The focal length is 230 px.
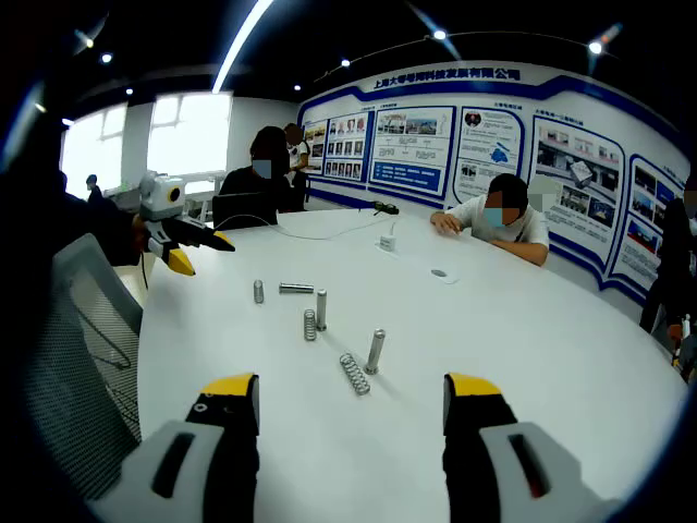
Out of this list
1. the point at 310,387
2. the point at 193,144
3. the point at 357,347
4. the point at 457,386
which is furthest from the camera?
the point at 193,144

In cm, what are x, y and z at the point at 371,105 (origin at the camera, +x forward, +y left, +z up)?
(255.9, -26.7, 225.2)

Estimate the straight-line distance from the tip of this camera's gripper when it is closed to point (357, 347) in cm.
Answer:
15.4

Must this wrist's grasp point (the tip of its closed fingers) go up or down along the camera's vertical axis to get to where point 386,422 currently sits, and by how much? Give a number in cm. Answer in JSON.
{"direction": "down", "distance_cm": 8.3}

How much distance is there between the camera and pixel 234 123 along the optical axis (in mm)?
3402

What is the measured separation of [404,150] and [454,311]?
2.530 meters

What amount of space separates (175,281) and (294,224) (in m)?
0.480

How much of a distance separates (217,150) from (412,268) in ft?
15.083

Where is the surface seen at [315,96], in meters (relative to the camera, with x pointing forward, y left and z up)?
(3.479, 0.720, 3.345)

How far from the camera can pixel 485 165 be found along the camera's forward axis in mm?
1725

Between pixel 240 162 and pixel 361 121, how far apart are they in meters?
2.604

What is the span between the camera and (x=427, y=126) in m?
2.066

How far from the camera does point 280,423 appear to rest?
0.166 meters

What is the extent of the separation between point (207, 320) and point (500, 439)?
342 millimetres

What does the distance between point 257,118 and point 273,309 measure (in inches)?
193.28

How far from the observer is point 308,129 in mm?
3865

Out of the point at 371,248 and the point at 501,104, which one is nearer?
the point at 371,248

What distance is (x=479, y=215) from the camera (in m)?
0.960

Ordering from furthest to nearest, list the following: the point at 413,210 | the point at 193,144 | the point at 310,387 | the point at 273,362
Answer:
the point at 193,144
the point at 413,210
the point at 273,362
the point at 310,387

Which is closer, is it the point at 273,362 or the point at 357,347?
the point at 273,362

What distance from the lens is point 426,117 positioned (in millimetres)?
2034

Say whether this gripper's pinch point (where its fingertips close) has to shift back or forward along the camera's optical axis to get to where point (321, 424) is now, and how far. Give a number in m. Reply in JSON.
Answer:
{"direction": "forward", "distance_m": 0.047}

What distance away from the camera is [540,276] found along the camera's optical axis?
0.621 metres

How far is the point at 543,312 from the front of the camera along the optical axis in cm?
39.1

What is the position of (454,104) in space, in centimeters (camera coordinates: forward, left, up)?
(173.1, -105.0, 169.7)

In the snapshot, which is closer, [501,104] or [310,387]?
[310,387]

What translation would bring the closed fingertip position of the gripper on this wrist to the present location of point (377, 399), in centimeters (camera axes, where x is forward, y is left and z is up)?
(8.0, -2.1, -7.0)
